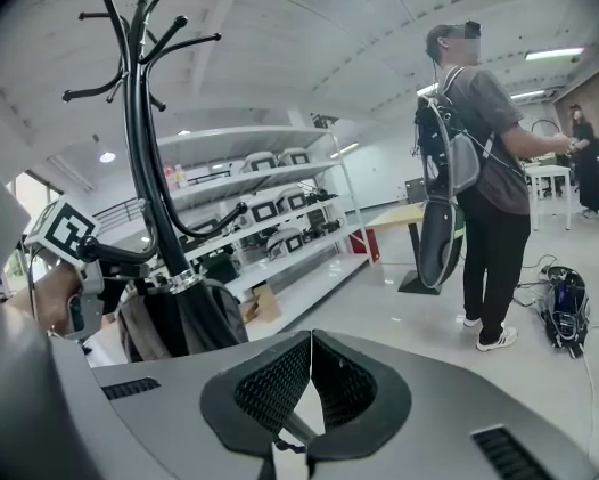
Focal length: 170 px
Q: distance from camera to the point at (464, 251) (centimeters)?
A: The camera is 153.8 cm from the point at (464, 251).
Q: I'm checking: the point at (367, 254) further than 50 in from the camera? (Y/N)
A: Y
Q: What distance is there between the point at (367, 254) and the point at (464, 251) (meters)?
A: ~1.240 m
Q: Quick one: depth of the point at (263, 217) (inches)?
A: 58.9 in from the camera.
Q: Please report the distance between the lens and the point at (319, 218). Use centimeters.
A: Roughly 274.5 cm.
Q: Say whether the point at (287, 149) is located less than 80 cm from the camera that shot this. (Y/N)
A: N
